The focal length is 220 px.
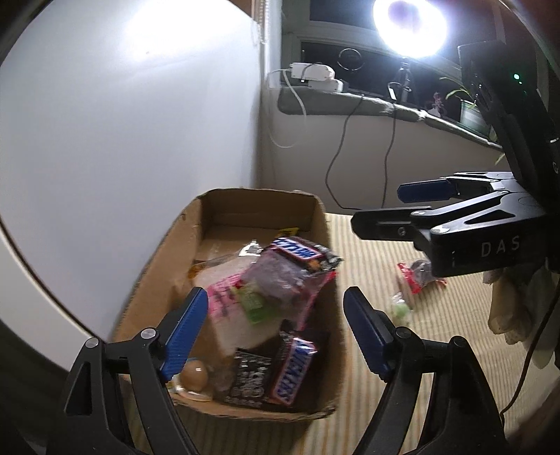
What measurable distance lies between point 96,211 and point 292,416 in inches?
7.83

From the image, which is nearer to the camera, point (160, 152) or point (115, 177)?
point (115, 177)

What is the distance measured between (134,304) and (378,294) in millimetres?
260

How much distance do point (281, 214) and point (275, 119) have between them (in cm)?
37.7

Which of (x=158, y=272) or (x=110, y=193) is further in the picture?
(x=158, y=272)

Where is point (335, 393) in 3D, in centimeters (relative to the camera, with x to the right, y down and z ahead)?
(3.7, 10.1, 10.3)

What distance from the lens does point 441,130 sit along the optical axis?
1.466 ft

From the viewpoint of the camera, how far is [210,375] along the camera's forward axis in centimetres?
14.3

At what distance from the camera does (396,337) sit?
66 mm

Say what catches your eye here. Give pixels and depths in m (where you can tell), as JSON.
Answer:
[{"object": "bright lamp", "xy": [409, 25]}, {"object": "pink-printed bread pack", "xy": [228, 308], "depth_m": 0.176}, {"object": "power strip", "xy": [315, 73], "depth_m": 0.454}, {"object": "blue chocolate bar", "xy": [298, 250], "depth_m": 0.197}, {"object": "pale cloth", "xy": [507, 308]}, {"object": "open cardboard box", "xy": [259, 191], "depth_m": 0.288}]

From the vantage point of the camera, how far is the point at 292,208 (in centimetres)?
29.4

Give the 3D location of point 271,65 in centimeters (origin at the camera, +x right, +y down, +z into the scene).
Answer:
(-1.1, -51.6, 52.0)

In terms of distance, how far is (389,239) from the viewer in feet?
0.327

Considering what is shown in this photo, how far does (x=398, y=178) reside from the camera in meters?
0.580

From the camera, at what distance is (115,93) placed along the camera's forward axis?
0.349 feet

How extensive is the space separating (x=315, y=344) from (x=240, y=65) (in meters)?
0.475

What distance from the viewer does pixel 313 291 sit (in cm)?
15.7

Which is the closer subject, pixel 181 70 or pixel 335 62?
pixel 181 70
